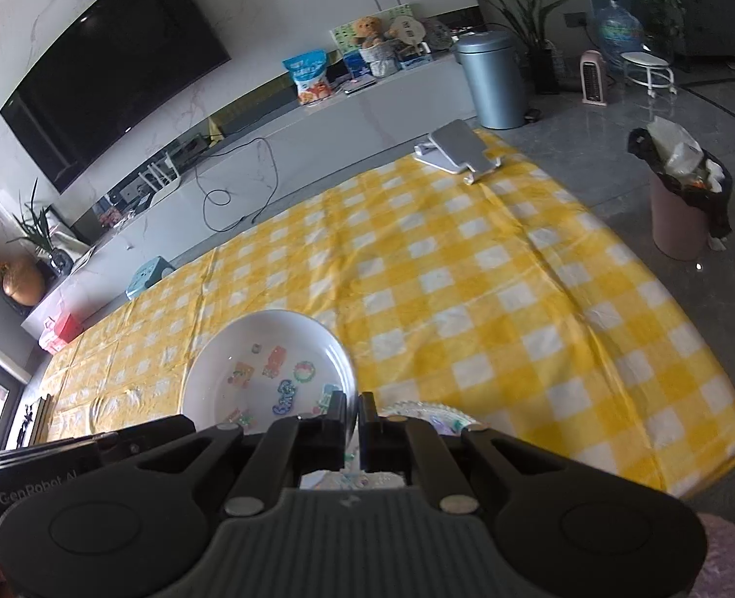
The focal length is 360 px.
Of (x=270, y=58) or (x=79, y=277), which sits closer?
(x=270, y=58)

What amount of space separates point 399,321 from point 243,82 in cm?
161.1

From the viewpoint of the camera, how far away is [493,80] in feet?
3.912

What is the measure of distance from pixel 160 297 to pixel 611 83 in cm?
214.5

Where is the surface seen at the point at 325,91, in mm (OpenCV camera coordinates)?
(-183, -942, 1464)

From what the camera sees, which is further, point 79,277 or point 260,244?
point 79,277

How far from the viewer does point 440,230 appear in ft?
1.389

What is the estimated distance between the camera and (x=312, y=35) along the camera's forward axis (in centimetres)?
134.1

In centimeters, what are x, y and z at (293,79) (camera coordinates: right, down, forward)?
(-33.2, -101.9, 145.9)

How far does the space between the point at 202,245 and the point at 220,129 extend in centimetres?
59.7

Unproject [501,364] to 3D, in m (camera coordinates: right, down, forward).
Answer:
(0.110, 0.053, 0.284)

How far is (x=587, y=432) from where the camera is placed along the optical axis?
217 millimetres

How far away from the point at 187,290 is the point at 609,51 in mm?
2221

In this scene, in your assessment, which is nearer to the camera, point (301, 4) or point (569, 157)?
point (569, 157)

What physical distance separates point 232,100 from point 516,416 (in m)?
1.775

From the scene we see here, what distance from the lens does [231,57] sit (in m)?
1.279

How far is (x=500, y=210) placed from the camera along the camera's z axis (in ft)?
1.318

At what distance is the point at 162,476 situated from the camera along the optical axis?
0.057 metres

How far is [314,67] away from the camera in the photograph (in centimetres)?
141.0

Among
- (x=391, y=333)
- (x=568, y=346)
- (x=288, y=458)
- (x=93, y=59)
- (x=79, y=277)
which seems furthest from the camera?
(x=79, y=277)

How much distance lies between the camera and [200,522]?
0.153 ft

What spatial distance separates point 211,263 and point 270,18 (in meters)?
1.366

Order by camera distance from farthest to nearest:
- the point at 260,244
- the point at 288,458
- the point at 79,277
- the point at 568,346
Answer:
the point at 79,277 > the point at 260,244 > the point at 568,346 > the point at 288,458
